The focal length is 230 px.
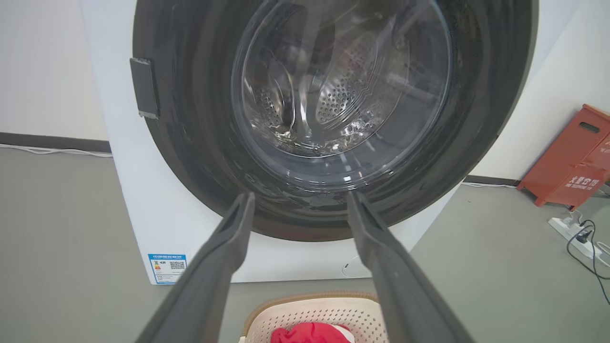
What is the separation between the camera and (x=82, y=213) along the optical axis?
62.3 cm

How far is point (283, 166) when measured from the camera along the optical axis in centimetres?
37.1

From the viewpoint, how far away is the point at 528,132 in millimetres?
970

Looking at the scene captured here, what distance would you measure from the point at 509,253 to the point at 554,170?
604 mm

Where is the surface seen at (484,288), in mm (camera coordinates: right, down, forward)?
(522, 360, 639)

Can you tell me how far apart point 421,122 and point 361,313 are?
1.200 feet

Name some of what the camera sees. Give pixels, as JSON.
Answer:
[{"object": "red box", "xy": [570, 156]}]

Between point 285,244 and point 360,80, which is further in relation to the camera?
point 285,244

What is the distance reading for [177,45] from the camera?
0.729 feet

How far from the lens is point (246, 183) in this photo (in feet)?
1.123

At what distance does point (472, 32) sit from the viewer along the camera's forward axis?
0.864ft

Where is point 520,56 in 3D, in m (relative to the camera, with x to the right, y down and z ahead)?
(0.269, -0.133, 0.271)

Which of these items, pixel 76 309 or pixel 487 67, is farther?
pixel 76 309

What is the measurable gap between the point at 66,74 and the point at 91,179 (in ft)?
1.116

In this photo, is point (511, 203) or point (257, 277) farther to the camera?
point (511, 203)

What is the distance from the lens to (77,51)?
25.49 inches

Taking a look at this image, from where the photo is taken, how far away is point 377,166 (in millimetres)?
389

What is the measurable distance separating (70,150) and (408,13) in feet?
3.727
